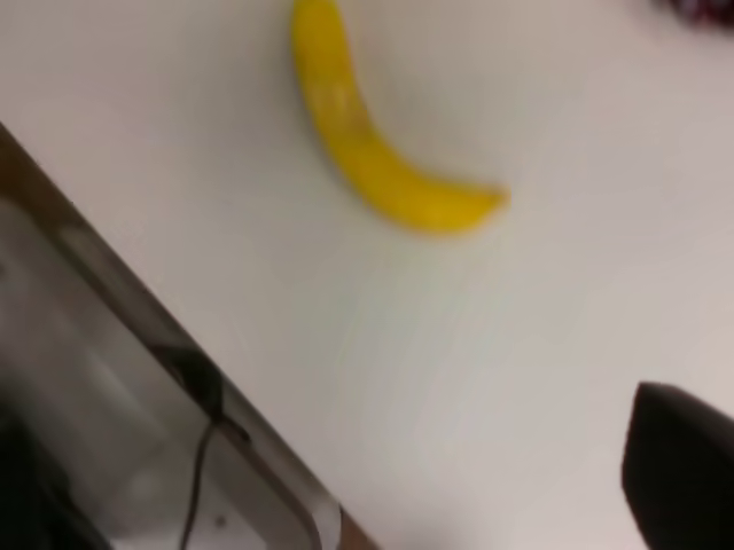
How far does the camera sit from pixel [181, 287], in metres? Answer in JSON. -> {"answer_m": 0.400}
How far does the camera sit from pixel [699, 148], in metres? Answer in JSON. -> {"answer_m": 0.384}
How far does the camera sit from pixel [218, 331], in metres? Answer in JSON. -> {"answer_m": 0.395}
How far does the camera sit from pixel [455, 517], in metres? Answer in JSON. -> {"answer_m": 0.372}
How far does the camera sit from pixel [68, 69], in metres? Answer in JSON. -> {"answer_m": 0.420}
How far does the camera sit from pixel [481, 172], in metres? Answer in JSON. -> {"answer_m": 0.392}
